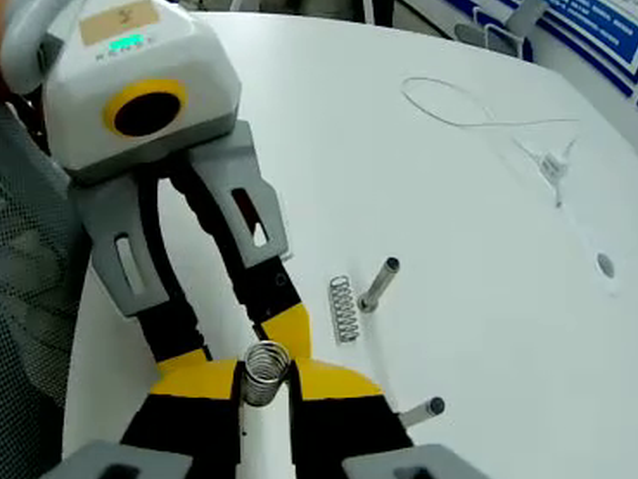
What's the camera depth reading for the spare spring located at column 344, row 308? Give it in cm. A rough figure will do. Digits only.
28

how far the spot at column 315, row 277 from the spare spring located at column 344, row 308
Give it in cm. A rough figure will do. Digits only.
4

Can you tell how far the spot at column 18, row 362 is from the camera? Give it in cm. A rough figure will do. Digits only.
18

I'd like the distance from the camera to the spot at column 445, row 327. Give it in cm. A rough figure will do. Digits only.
29

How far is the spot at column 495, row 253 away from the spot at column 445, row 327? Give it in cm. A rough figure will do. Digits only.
12

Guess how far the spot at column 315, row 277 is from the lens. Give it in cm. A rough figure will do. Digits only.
30

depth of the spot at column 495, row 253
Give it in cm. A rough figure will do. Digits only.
36

